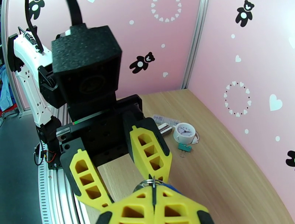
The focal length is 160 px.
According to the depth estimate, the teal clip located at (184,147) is 0.588 m from the camera.
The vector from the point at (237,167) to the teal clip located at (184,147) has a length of 0.251 m.
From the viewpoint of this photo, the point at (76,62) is 0.071 m away.
